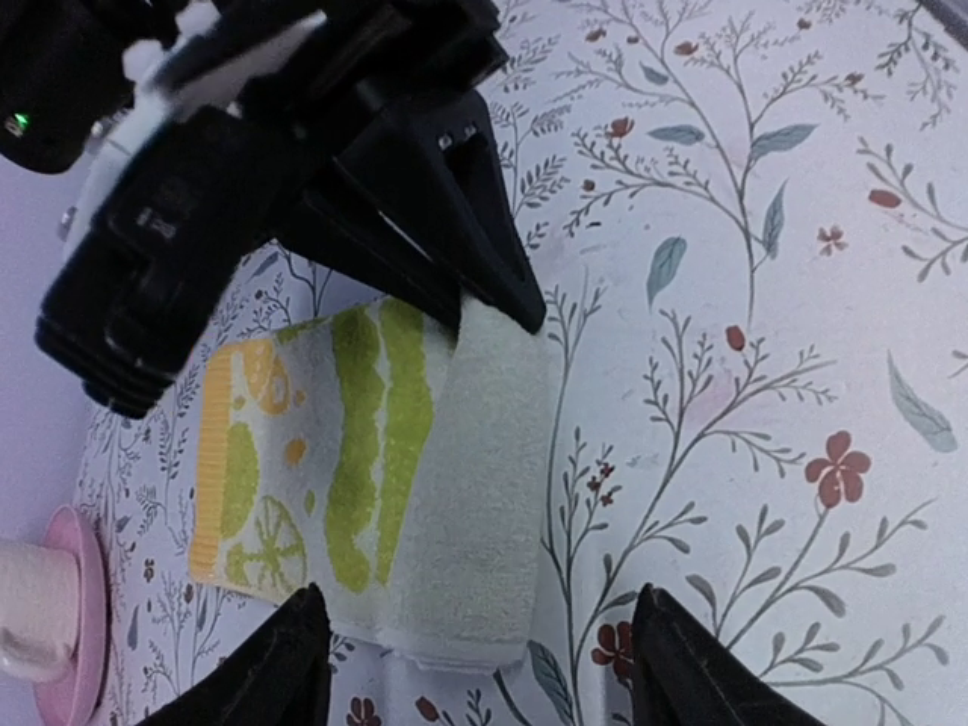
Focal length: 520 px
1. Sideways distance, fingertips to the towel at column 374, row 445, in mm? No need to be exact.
Left by 37 mm
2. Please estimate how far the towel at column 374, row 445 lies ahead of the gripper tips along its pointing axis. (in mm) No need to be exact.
82 mm
